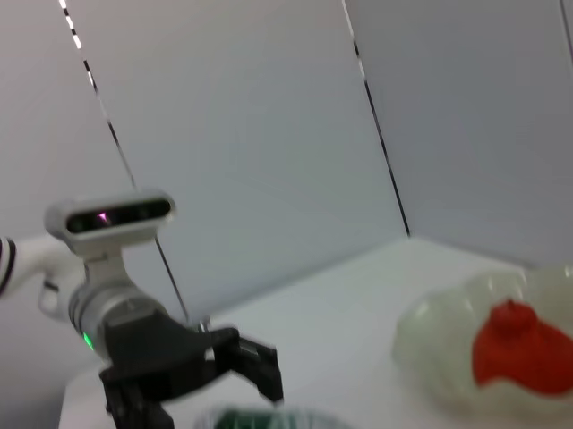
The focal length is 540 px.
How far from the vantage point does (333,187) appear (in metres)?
0.903

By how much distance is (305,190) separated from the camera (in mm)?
892

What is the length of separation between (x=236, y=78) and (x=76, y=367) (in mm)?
505

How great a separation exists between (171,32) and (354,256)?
0.447 metres

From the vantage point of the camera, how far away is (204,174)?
0.846 metres

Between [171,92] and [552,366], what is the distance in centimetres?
62.2

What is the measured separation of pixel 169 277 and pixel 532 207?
53.4 cm

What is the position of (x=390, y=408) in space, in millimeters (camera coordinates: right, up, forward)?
(87, -172, 485)

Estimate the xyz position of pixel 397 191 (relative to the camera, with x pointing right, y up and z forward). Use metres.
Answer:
(0.181, 0.041, 0.929)

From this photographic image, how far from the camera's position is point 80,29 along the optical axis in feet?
2.514

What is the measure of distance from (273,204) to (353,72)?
0.248m

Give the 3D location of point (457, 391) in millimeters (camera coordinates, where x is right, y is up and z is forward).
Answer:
(138, -147, 455)

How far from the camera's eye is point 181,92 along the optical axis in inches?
32.08

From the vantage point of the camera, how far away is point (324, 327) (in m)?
0.681

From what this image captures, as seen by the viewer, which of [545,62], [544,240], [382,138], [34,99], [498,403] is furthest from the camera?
[382,138]

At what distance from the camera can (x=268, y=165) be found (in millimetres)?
869

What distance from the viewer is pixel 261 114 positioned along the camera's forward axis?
2.794 feet

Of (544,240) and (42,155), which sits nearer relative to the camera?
(544,240)

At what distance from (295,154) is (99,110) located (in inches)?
11.88

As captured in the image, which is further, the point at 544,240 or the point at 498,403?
the point at 544,240

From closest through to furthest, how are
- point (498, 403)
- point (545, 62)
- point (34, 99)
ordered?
1. point (498, 403)
2. point (545, 62)
3. point (34, 99)

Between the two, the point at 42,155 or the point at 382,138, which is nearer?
the point at 42,155

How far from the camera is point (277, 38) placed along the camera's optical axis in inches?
32.97
